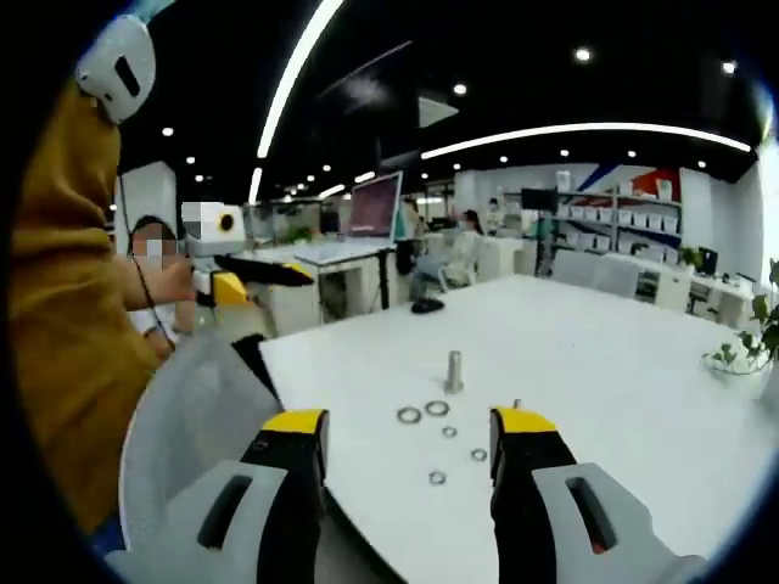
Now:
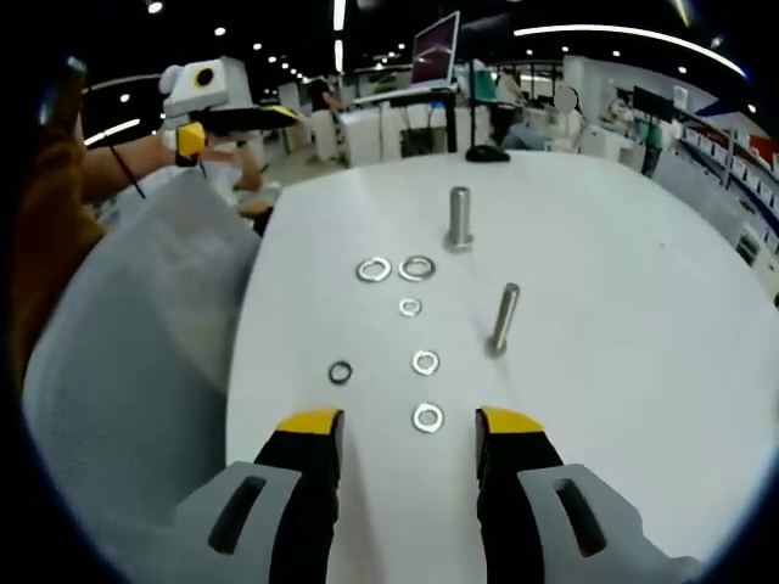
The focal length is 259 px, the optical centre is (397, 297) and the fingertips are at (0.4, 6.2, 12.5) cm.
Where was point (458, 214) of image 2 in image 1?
[454, 370]
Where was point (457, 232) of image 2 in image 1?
[452, 382]
